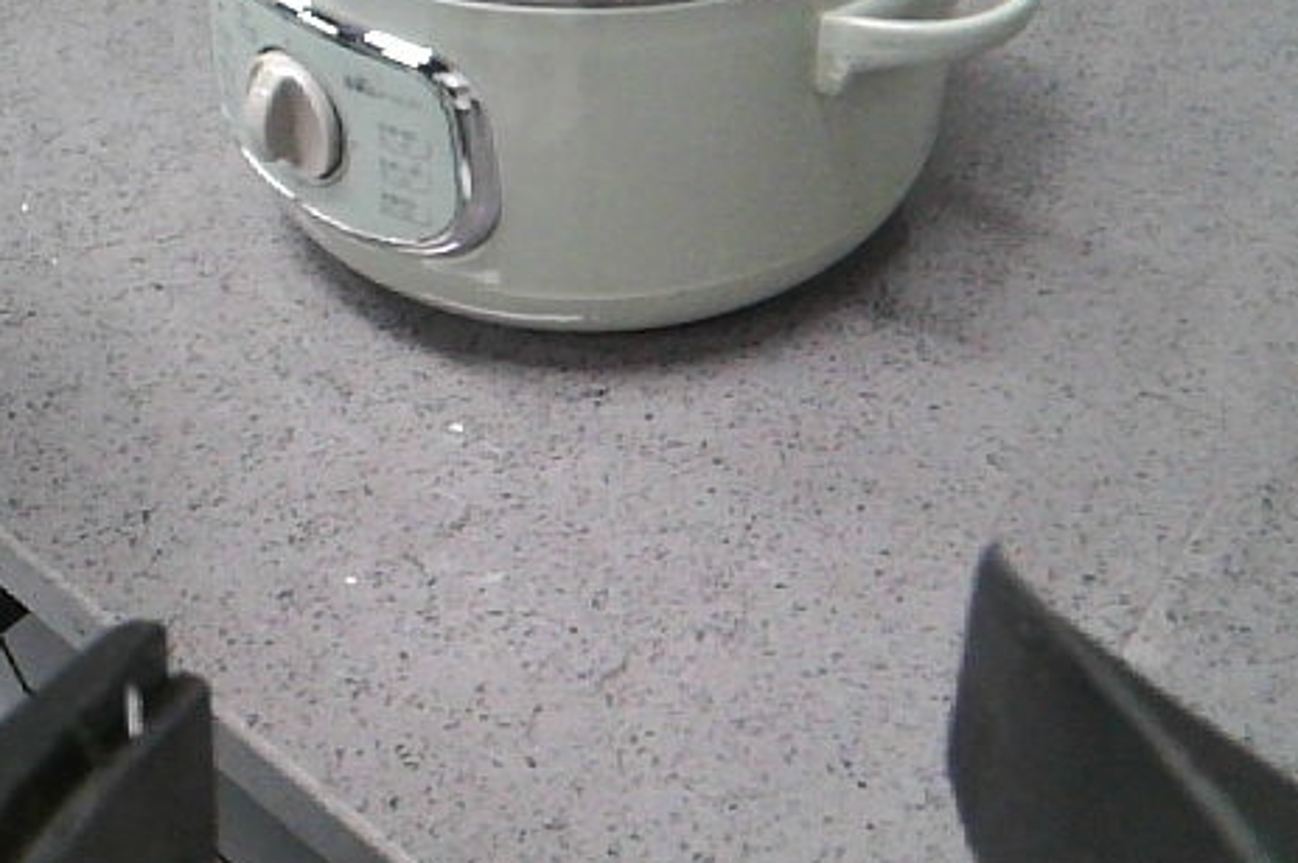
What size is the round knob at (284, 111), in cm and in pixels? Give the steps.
Physical span ≈ 2.9 cm
Endpoints: (247, 97), (341, 134)
Span in pixels = sqrt((341 - 247)^2 + (134 - 97)^2) = 101 px
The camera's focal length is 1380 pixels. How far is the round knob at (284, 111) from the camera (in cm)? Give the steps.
Distance = focal length * physical span / span in pixels = 1380 * 2.9 / 101 = 39.6 cm
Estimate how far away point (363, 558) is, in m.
0.391
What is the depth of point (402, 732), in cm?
35.2
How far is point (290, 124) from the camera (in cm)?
39.8
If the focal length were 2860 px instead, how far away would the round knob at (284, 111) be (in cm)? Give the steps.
Distance = focal length * physical span / span in pixels = 2860 * 2.9 / 101 = 82.1 cm
